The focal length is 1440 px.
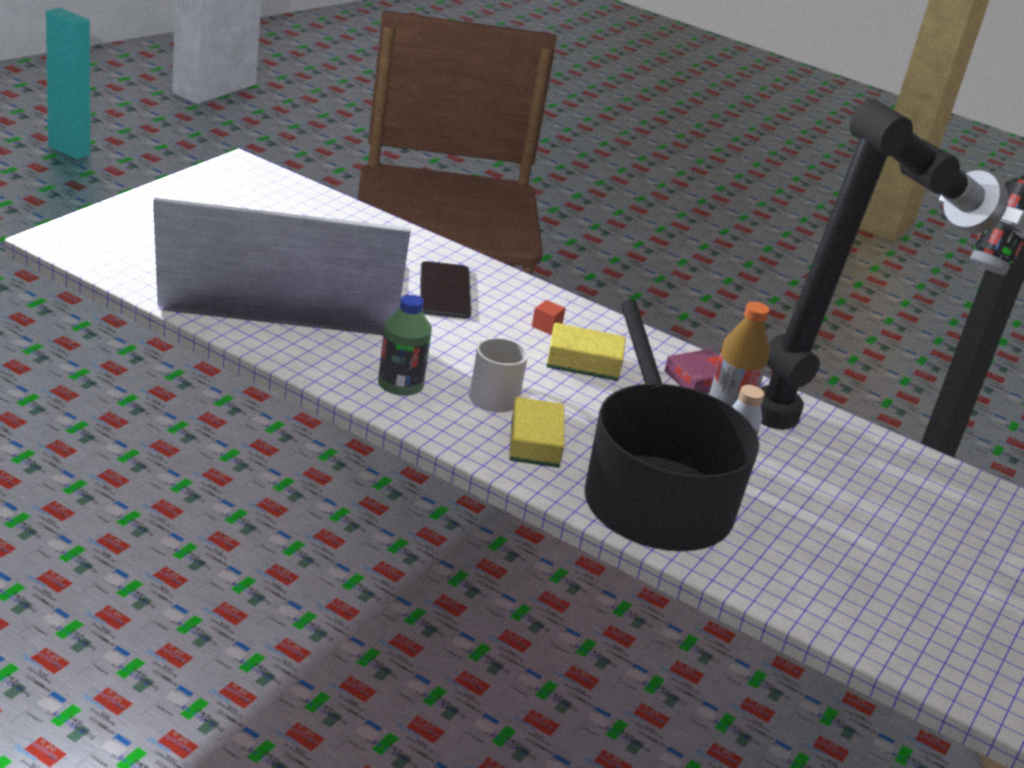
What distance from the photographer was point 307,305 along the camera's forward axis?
79.18 inches

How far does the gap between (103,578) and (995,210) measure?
5.990 ft

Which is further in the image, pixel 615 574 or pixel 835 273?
pixel 615 574

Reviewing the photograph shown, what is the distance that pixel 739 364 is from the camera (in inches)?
74.81

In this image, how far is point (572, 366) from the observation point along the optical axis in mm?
2048

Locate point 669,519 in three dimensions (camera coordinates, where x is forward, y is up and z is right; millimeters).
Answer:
(1712, -162, 188)

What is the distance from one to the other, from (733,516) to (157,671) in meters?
1.344

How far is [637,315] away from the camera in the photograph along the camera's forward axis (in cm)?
193.5

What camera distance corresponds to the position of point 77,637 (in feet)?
8.869

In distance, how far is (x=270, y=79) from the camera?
5191 millimetres

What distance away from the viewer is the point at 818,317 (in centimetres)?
193.3

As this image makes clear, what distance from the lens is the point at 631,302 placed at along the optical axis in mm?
1953

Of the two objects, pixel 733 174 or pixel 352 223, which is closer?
pixel 352 223

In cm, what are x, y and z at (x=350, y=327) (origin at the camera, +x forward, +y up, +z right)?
(204.7, 8.1, -23.0)

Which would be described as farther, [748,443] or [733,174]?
[733,174]

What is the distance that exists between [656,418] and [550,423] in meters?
0.138

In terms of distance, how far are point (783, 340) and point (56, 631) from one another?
1528 millimetres
